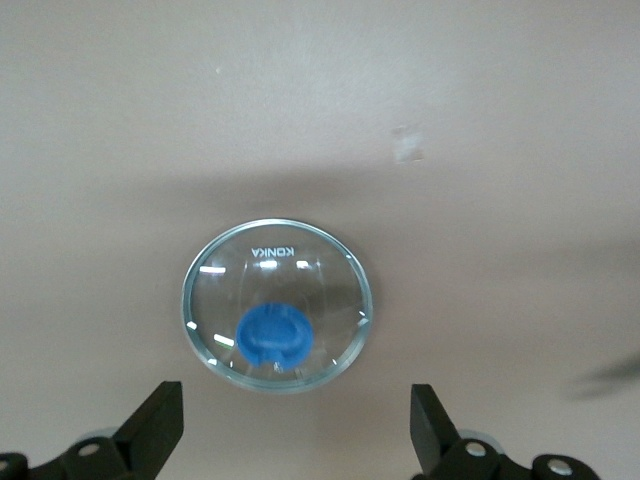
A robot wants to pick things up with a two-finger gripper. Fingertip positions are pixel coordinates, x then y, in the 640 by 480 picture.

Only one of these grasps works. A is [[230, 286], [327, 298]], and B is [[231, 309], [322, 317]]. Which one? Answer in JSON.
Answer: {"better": "B", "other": "slips"}

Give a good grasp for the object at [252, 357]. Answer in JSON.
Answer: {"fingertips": [[229, 315], [323, 327]]}

